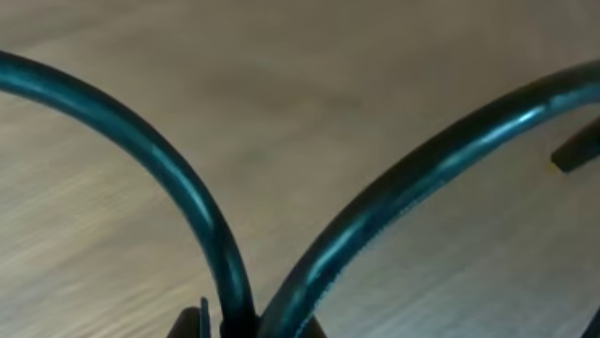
Along the camera's viewing axis, point (x=100, y=203) is 8.1 inches out.
Along the camera's viewing axis, point (x=539, y=174) is 11.1 inches out.
Along the camera's viewing axis, point (x=259, y=140) is 9.2 inches out.
